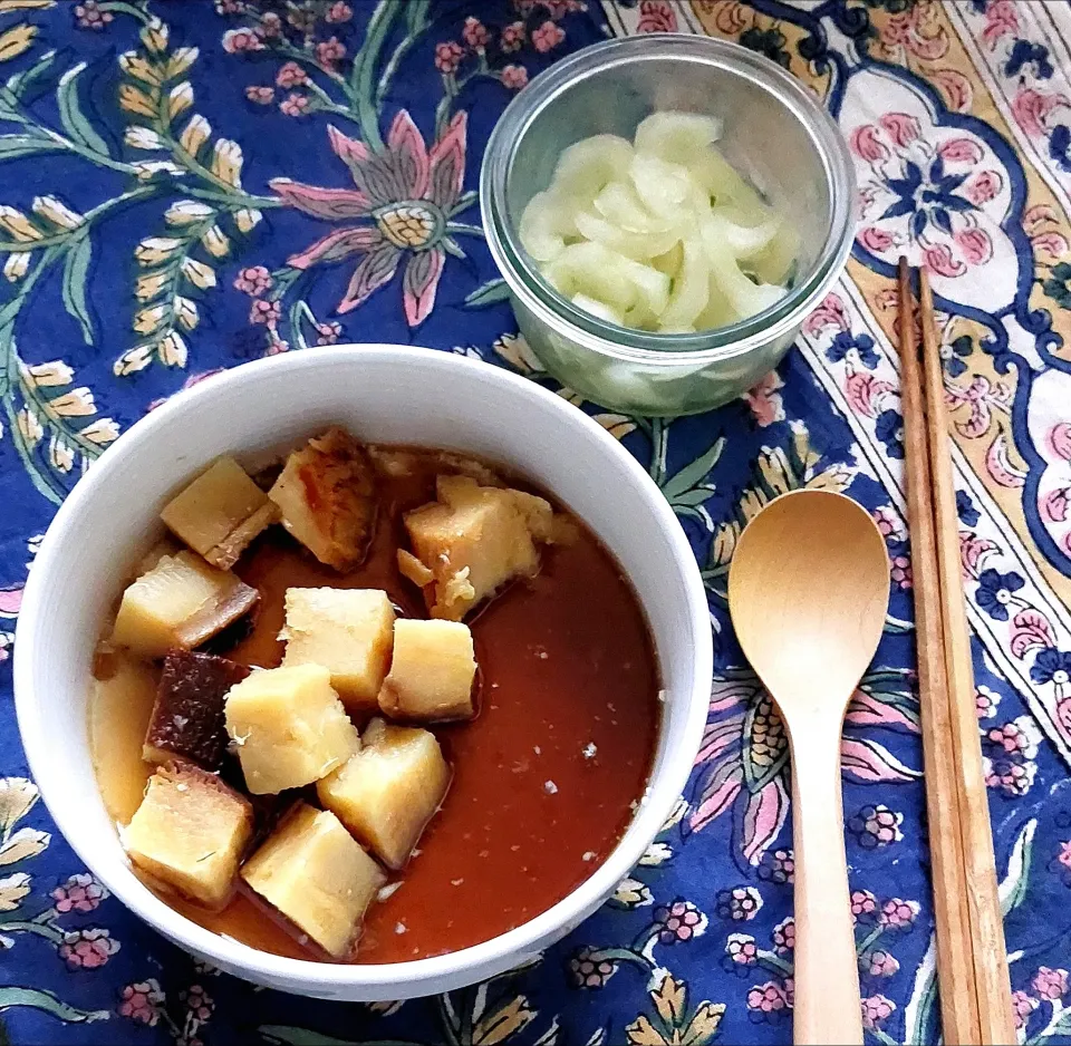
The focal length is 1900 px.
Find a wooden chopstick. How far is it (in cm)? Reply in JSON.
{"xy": [965, 709], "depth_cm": 49.9}
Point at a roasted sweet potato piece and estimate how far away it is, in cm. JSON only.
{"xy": [474, 542], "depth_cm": 47.4}
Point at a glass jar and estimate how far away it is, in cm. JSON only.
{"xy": [754, 151], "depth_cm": 54.9}
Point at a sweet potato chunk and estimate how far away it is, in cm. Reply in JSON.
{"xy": [316, 877], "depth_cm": 44.1}
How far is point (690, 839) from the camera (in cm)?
49.5
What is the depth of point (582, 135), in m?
0.55
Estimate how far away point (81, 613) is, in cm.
46.2
